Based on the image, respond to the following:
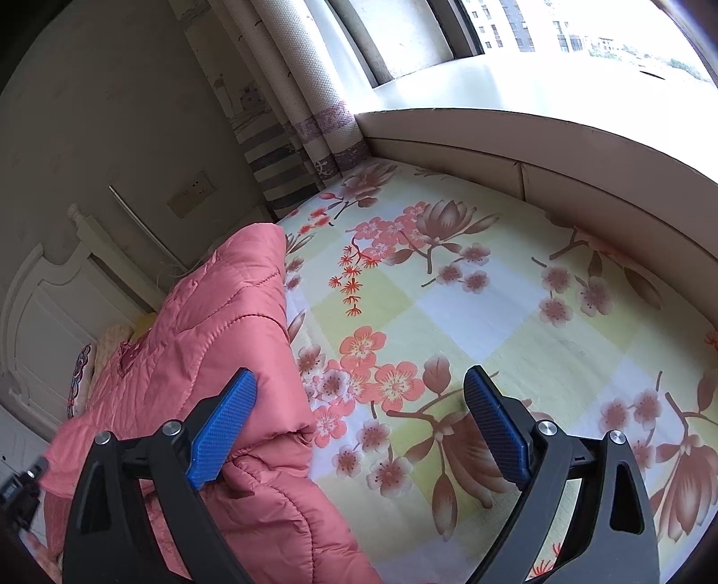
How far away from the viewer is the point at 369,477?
0.109 metres

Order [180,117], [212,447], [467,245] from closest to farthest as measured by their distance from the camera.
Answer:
[212,447] < [467,245] < [180,117]

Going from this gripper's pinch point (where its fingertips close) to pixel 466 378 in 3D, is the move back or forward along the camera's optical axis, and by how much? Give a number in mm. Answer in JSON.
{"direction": "back", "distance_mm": 22}

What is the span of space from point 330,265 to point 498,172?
15.2cm

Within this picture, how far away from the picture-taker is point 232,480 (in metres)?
0.090

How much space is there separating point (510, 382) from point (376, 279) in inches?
4.32

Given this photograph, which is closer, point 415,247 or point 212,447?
point 212,447

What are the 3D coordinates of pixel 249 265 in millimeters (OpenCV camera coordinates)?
(-78, -22, 183)

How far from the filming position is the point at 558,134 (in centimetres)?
10.4

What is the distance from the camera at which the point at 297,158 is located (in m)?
0.586

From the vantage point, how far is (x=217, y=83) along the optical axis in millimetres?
456

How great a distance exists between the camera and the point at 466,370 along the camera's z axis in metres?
0.122

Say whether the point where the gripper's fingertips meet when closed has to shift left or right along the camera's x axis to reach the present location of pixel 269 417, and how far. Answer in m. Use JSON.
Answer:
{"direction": "left", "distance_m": 0.040}

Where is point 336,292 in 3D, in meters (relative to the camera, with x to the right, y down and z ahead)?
(-0.017, -0.004, 0.198)

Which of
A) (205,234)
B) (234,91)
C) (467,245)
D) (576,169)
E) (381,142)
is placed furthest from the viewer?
(205,234)

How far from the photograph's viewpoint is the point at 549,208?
151 millimetres

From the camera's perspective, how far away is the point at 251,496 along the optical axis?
0.277 feet

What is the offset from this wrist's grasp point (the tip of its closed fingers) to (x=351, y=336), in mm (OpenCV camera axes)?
(-7, -13, 38)

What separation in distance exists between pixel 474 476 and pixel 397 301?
0.109 m

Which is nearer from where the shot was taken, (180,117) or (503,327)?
(503,327)

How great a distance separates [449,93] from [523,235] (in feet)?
0.531

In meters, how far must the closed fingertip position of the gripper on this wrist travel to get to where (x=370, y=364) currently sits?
0.020

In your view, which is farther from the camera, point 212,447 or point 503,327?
point 503,327

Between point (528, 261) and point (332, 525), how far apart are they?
16.4 centimetres

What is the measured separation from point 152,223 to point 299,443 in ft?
3.319

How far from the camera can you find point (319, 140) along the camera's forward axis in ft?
1.023

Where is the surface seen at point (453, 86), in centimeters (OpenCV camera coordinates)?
(10.0, -22.9, 22.4)
